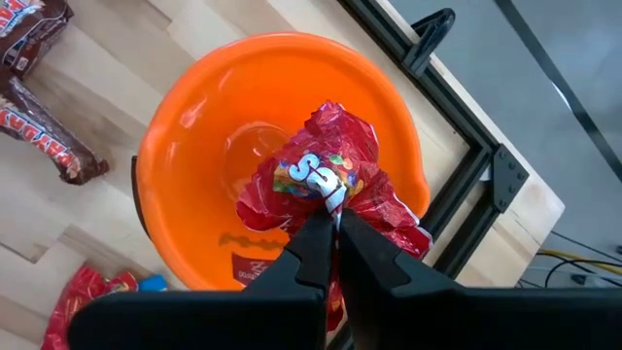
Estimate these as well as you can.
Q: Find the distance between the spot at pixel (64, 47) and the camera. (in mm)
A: 254mm
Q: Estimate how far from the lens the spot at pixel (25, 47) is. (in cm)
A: 23.3cm
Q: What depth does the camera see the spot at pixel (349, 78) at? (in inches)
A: 7.8in
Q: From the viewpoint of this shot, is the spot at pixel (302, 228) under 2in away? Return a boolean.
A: false
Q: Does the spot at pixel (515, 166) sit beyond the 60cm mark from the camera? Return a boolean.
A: false
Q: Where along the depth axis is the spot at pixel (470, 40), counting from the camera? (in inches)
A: 54.3in
